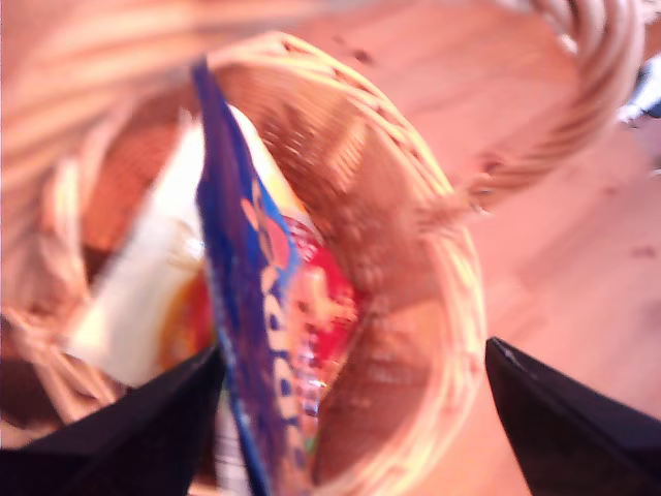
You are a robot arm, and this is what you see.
(1) In this picture, how far from the camera is the spot at pixel [562, 423]? Reply in plain English.
Solution: Its depth is about 9.4 cm.
(2) Does the camera see the spot at pixel [407, 468] at a greater distance than the spot at pixel [326, 145]?
Solution: no
(3) The spot at pixel [315, 140] further away than the spot at pixel [531, 59]?
Solution: no
